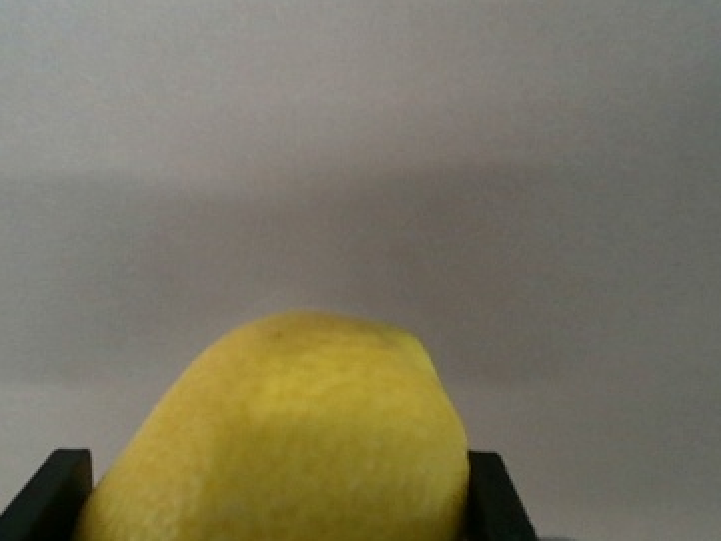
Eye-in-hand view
Would you say the dimpled lemon located at x=269, y=501 lies more than 0.2 m from where the camera is?
Options: No | Yes
No
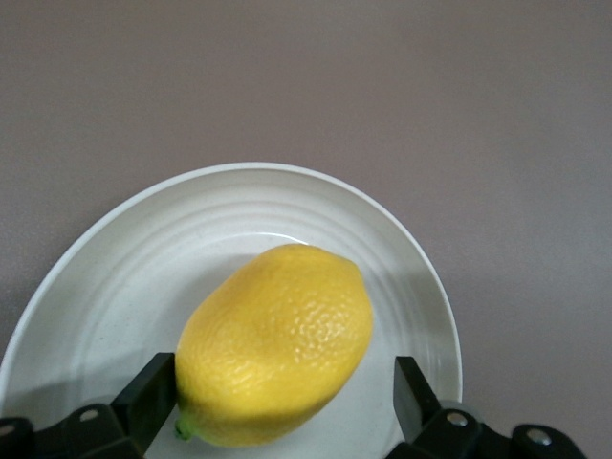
Would you say the surface at x=433, y=353 lies more than 0.47 m from where the camera is?
Options: No | Yes
No
